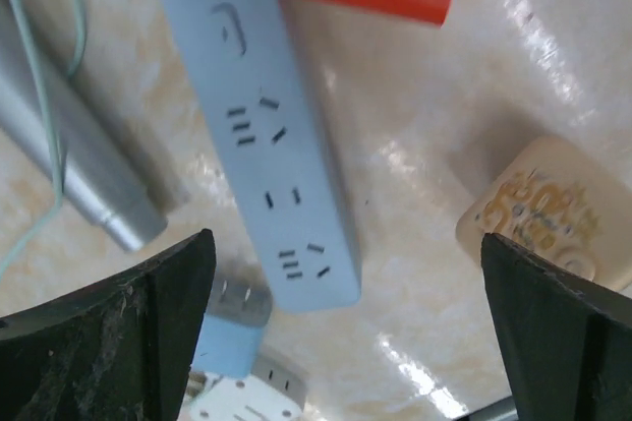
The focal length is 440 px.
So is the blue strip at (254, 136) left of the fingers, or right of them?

Left.

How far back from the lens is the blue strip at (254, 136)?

About 0.180 m.

